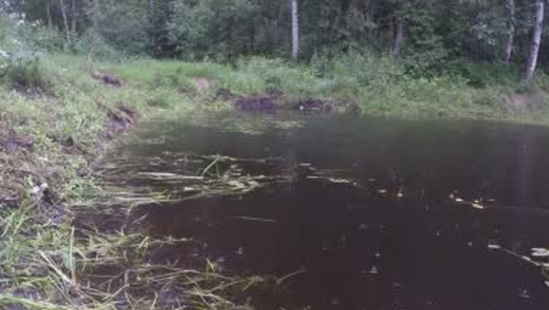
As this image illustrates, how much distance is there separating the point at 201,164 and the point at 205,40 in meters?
17.6

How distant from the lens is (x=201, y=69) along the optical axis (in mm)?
18330

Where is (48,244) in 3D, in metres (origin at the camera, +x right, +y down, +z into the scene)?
(-1.57, 0.62, 3.88)

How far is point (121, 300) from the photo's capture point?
11.0 ft

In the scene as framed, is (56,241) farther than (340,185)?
No

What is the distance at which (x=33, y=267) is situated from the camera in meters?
3.50

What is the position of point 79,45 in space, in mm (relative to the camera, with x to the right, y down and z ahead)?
(-6855, -3855, 19672)

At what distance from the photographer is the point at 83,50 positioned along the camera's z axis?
19.4 meters

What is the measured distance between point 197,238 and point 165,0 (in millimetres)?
26551

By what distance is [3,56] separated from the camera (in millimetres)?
7992

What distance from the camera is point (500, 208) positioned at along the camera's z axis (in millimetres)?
6245

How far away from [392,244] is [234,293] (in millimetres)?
1706

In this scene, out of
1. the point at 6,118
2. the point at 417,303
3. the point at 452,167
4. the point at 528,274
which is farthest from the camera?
the point at 452,167

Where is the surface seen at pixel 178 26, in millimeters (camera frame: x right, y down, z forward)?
(-4221, -5627, 24777)

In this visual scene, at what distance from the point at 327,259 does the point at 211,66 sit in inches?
605

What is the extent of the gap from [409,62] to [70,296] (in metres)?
19.4

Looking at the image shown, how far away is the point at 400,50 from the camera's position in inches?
889

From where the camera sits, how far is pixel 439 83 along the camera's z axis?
20.2m

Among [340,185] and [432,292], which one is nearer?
[432,292]

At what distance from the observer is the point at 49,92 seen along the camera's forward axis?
8899mm

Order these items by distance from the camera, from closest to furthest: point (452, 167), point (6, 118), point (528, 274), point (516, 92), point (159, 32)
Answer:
point (528, 274) < point (6, 118) < point (452, 167) < point (516, 92) < point (159, 32)

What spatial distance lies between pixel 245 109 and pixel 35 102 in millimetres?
8967

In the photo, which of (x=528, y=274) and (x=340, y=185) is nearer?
(x=528, y=274)
